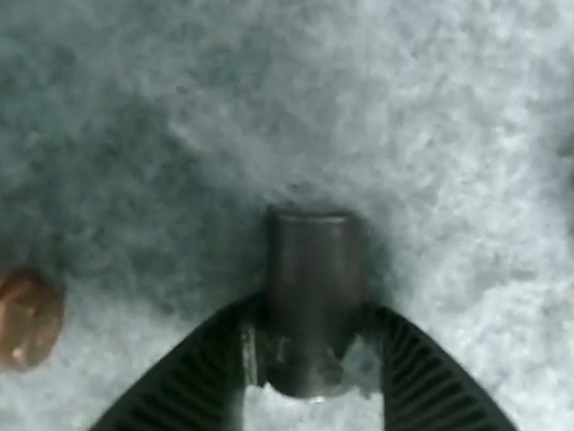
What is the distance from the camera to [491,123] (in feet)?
0.34

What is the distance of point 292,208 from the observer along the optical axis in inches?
4.34

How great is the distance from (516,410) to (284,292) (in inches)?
2.19

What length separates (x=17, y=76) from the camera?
0.11 metres

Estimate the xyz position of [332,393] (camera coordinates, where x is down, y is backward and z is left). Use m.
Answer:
(0.032, -0.104, -0.008)

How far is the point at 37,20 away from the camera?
0.11 m

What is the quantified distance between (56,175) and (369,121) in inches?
2.26

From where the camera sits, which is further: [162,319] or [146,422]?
[162,319]

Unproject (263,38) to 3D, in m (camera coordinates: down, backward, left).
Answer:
(-0.031, -0.104, 0.004)

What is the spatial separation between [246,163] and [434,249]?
0.128 ft

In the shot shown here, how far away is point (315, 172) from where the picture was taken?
4.26 inches

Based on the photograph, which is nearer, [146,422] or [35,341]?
[146,422]

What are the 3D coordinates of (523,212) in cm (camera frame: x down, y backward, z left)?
(0.0, -10.8, -4.5)

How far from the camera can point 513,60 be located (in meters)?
0.10

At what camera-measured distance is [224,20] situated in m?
0.10

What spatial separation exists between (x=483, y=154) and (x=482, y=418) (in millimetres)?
47

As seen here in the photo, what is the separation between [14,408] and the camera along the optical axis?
123mm

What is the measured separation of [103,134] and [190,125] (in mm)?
16

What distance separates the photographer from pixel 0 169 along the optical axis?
0.367 ft

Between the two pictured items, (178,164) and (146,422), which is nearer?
(146,422)

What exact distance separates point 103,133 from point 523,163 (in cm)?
7.7
